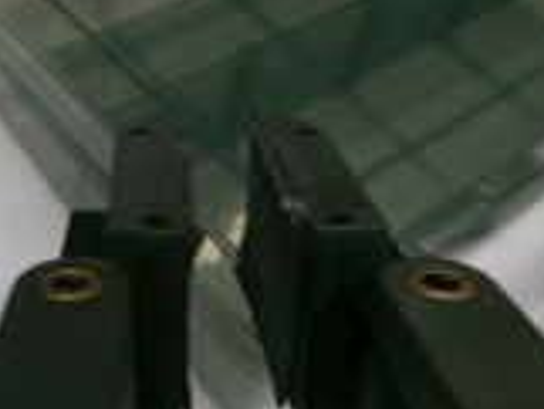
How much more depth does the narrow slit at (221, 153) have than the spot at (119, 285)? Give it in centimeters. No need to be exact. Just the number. 14
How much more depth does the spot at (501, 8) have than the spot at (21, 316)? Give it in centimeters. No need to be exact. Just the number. 21
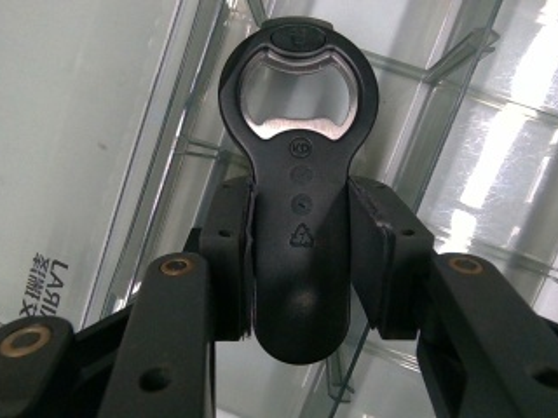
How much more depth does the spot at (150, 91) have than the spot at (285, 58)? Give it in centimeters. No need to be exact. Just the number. 4
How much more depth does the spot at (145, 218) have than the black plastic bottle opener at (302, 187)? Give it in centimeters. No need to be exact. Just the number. 5
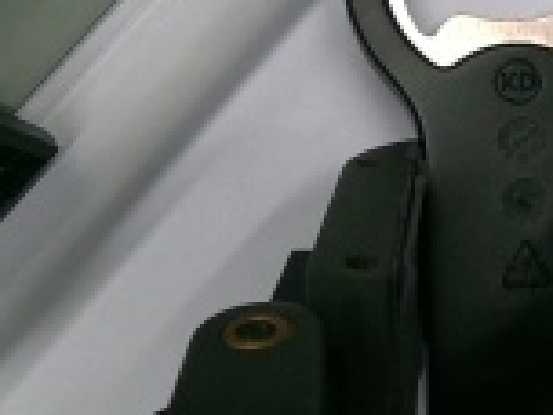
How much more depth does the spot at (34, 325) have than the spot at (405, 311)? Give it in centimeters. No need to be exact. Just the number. 4
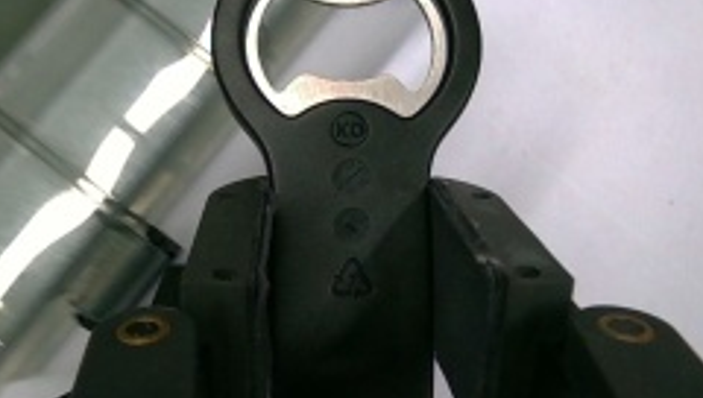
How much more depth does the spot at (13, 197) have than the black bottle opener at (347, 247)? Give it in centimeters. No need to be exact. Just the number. 7
